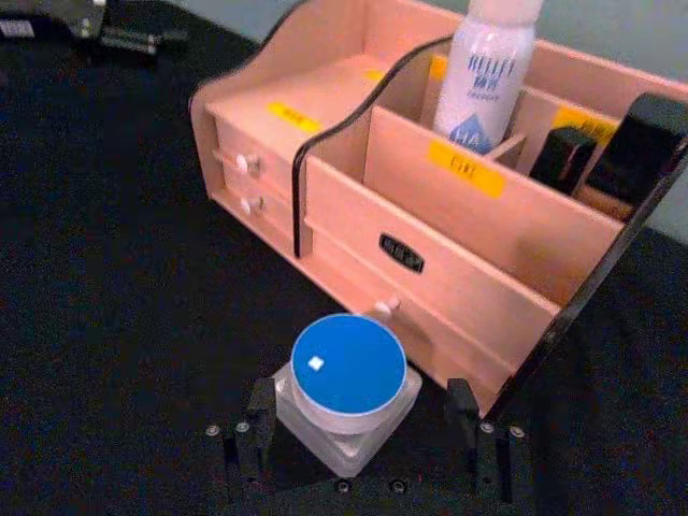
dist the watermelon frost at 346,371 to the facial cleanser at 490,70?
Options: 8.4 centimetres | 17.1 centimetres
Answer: 17.1 centimetres
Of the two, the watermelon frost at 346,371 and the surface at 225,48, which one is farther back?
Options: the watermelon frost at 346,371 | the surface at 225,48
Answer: the surface at 225,48
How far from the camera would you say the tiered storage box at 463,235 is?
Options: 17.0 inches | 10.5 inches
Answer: 10.5 inches
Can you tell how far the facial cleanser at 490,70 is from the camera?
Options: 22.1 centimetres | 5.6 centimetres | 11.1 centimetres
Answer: 22.1 centimetres
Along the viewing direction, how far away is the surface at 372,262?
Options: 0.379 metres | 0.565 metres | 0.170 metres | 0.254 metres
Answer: 0.254 metres
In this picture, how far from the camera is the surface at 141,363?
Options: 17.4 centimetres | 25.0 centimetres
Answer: 25.0 centimetres
